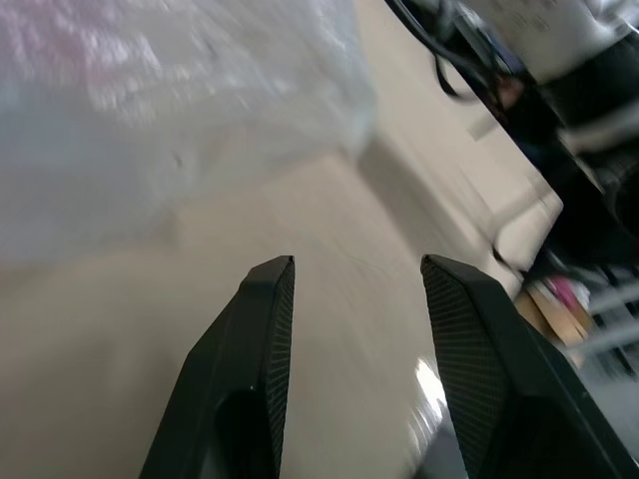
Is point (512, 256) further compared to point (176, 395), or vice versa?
point (512, 256)

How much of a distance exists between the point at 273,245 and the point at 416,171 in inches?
7.30

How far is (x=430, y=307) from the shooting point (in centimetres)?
9.9

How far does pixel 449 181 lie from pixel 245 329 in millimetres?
331

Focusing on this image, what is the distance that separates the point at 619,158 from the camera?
231 millimetres

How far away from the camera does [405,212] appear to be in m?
0.288

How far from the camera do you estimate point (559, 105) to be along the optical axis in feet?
0.786

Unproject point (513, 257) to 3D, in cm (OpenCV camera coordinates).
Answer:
(17.8, 1.6, 35.7)

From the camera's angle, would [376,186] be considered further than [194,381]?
Yes

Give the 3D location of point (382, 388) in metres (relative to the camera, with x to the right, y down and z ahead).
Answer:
(0.030, 0.070, 0.185)

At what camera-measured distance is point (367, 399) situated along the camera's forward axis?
0.579 ft

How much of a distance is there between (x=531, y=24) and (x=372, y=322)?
0.189 meters

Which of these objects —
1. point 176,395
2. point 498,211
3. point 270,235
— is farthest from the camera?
point 498,211

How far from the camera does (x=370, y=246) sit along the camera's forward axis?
24.1 centimetres

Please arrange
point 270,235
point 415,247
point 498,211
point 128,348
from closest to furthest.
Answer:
point 128,348
point 270,235
point 415,247
point 498,211

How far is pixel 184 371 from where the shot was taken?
64 millimetres

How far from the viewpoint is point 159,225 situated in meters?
0.159

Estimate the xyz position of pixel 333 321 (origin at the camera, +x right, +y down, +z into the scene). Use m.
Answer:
(0.007, 0.039, 0.189)

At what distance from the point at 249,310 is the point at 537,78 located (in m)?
0.248

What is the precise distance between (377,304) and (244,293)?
0.485 ft

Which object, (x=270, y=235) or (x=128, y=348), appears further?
(x=270, y=235)

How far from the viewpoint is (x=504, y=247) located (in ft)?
1.171
